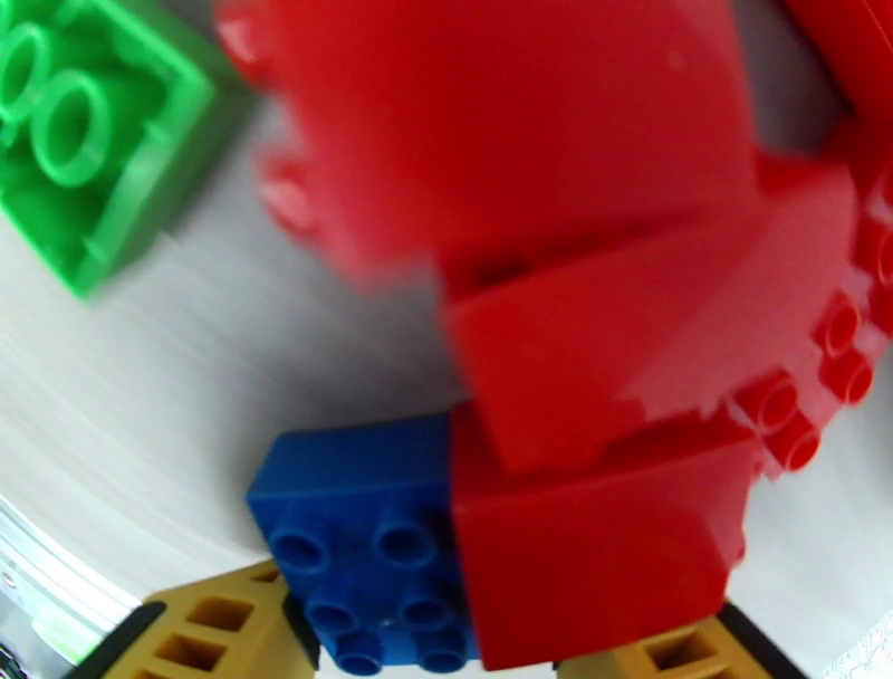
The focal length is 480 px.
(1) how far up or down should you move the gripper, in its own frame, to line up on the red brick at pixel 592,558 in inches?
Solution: Up 1.7 in.
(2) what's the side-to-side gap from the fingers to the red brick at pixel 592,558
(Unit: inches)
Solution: Right 0.6 in.
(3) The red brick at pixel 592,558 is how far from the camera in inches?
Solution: 1.8 in.
